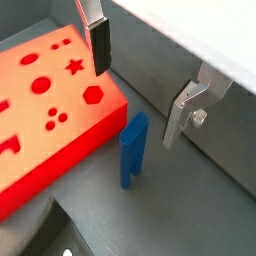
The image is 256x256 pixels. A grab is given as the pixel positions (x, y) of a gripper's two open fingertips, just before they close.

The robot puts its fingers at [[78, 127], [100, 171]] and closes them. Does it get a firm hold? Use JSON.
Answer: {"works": false, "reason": "misses"}

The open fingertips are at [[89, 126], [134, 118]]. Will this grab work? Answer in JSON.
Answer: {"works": false, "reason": "slips"}

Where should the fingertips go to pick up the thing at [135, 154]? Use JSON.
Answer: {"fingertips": [[115, 128], [153, 166]]}

